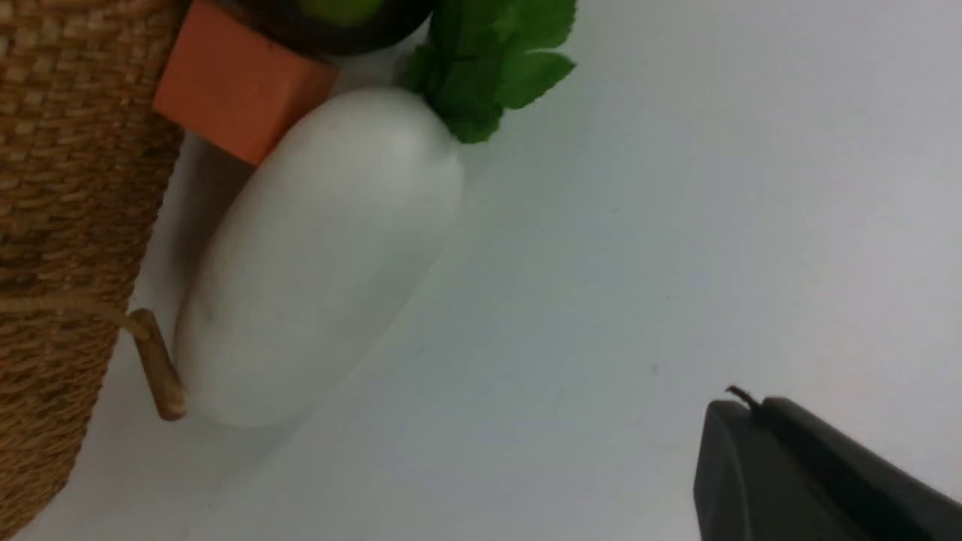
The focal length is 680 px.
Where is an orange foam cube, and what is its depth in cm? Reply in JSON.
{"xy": [238, 89], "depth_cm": 19.2}
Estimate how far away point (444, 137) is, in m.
0.194
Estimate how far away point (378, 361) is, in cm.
24.1
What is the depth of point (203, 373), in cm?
19.5
